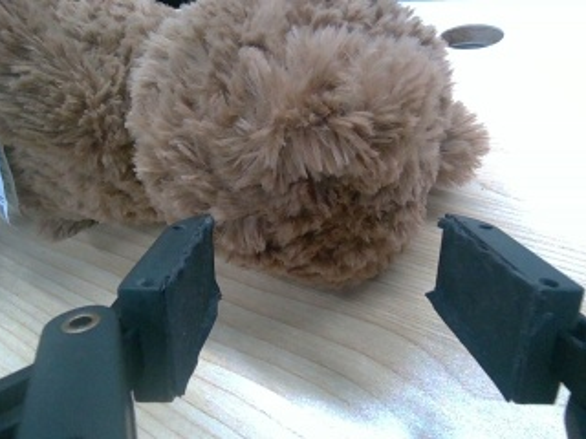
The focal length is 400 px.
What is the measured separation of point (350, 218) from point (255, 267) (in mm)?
39

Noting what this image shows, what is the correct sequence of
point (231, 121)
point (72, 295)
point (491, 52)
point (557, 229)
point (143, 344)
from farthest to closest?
point (491, 52) > point (72, 295) > point (557, 229) > point (231, 121) > point (143, 344)

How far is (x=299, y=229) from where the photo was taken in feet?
0.409

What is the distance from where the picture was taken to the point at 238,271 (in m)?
0.198

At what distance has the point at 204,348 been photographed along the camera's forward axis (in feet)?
0.560

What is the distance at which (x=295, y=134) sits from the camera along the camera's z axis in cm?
10.6

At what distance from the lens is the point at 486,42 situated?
31.9cm

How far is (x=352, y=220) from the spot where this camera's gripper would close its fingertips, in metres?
0.021

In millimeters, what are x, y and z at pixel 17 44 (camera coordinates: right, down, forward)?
(-94, -60, 134)

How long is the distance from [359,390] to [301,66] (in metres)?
0.114

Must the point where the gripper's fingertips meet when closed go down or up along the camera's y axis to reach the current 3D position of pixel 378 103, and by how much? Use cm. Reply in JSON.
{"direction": "up", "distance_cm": 3.6}

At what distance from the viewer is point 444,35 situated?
0.344 metres

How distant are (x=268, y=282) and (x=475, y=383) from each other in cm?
9.5

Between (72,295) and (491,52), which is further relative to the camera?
(491,52)

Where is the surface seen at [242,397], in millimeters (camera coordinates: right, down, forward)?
(-19, 68, 152)

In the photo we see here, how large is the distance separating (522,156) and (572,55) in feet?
0.412

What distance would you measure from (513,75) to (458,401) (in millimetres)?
236

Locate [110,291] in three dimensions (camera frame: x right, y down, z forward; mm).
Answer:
(-94, 37, 204)

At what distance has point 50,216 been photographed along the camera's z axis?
23.8 centimetres

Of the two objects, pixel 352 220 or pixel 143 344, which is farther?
pixel 352 220

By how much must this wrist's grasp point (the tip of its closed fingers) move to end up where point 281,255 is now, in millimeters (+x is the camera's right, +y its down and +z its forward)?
(-13, 6, 21)

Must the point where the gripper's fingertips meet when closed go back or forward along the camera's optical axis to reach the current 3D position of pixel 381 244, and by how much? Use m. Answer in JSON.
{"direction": "forward", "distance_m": 0.031}

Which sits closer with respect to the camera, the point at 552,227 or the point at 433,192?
the point at 552,227

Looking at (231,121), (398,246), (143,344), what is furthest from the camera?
(398,246)

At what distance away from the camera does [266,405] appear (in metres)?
0.149

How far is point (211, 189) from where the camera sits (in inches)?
4.90

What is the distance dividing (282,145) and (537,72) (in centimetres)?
25.3
